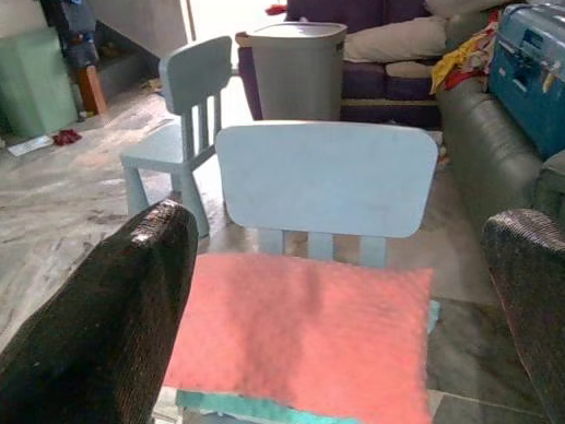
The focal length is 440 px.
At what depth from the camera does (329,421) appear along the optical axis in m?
0.625

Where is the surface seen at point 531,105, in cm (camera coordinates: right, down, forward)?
(59.2, -25.3, 101.1)

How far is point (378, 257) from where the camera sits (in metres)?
0.772

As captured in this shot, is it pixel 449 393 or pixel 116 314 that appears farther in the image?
pixel 449 393

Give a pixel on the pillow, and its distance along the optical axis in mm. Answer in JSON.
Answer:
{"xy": [305, 340], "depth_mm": 611}

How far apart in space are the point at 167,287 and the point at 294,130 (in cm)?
65.8

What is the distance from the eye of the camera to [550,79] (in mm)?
918

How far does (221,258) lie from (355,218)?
24.0 centimetres

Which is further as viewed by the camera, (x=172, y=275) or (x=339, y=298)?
(x=339, y=298)

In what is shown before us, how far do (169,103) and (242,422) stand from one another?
36.38 inches

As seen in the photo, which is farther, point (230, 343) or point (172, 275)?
point (230, 343)

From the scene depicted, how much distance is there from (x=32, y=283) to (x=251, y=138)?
108.5 centimetres

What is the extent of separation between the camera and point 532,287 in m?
0.079

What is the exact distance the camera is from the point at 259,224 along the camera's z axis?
798 millimetres

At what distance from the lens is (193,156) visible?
1492 mm

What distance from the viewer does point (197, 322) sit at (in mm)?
671

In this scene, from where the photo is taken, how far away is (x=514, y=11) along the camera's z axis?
120.0cm

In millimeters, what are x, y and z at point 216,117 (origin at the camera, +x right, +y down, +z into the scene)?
(-227, -332, 1556)
